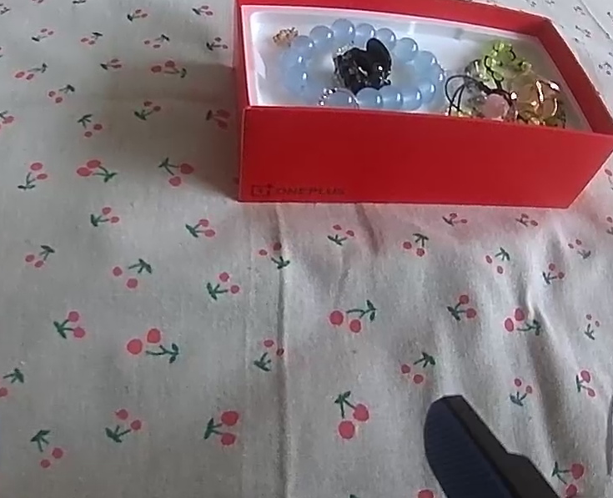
Q: I'd like the distance from the camera to pixel (406, 221).
a) 23 cm
b) 11 cm
c) 6 cm
A: a
Q: Tell me if the red box at (413, 167) is beyond 9.8 cm from the camera.
a) No
b) Yes
A: b
Q: Which one is more in the foreground, pixel (491, 202) or the cherry-print sheet at (62, 250)?
a) the cherry-print sheet at (62, 250)
b) pixel (491, 202)
A: a
Q: the depth at pixel (390, 179)?
a) 11 cm
b) 6 cm
c) 22 cm
A: c
Q: For this image, determine the depth of pixel (401, 483).
a) 10 cm
b) 16 cm
c) 42 cm
d) 26 cm
A: b
Q: Pixel (265, 25) is how far from the camera?
a) 10 cm
b) 5 cm
c) 22 cm
A: c
Q: Are the camera and pixel (540, 62) separated by more than 56 cm?
a) Yes
b) No
A: b
Q: What distance separates pixel (545, 495) from the camera?
a) 7 cm
b) 13 cm
c) 22 cm
A: a
